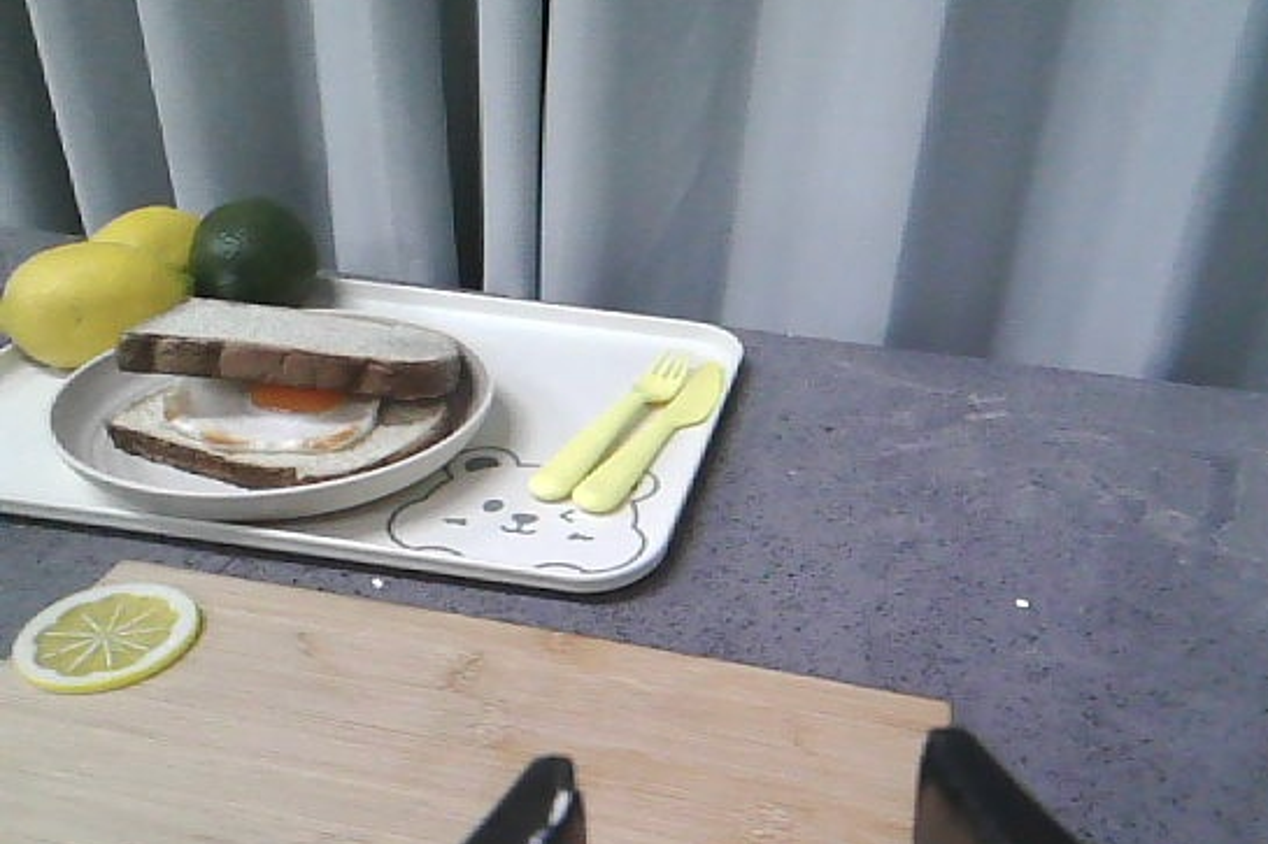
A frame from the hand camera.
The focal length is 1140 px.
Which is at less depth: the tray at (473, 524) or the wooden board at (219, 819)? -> The wooden board
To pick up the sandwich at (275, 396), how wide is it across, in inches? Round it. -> 6 in
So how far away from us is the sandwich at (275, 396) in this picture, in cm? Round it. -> 53 cm
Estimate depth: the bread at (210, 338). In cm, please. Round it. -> 51 cm
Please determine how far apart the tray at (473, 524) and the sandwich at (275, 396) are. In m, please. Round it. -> 0.11 m
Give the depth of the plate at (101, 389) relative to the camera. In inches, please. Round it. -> 21 in
